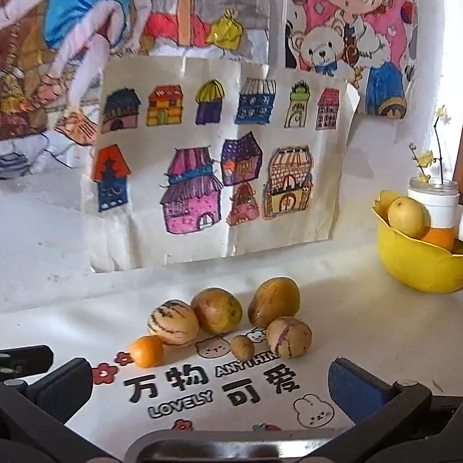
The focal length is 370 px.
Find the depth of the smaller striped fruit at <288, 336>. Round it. Around 38 centimeters.
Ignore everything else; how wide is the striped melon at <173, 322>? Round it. Around 5 centimeters.
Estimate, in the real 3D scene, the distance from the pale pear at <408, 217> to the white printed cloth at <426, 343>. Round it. Around 17 centimeters.
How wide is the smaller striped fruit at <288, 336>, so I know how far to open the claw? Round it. Around 5 centimeters.
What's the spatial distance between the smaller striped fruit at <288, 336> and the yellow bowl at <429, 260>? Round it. Around 24 centimeters.
